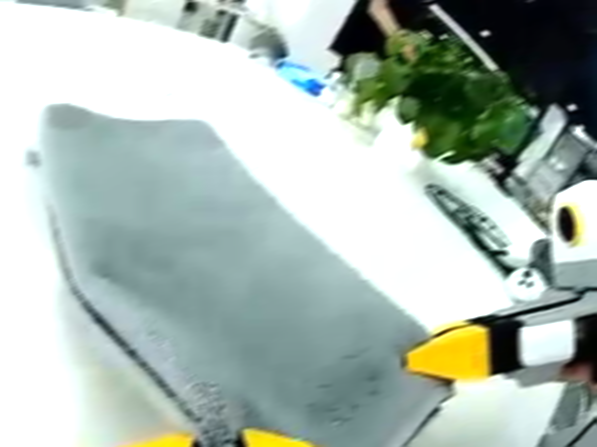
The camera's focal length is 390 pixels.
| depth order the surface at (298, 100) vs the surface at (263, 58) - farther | surface at (263, 58) |
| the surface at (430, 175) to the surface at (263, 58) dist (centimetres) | 57 |
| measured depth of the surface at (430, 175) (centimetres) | 90 |
